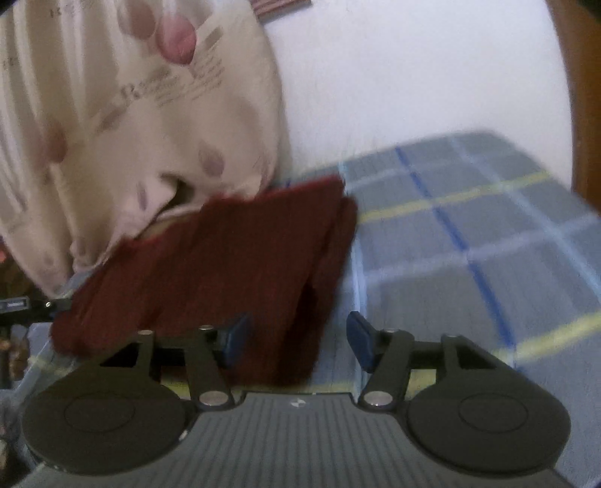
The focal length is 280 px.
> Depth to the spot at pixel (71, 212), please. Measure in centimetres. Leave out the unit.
52.4
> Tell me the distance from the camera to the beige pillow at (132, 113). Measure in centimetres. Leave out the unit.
41.8
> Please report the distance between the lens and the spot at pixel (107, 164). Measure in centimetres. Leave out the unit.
57.8
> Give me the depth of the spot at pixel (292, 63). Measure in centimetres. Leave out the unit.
41.6
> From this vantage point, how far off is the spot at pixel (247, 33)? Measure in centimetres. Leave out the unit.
37.4
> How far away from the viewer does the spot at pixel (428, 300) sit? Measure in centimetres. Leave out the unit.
19.8
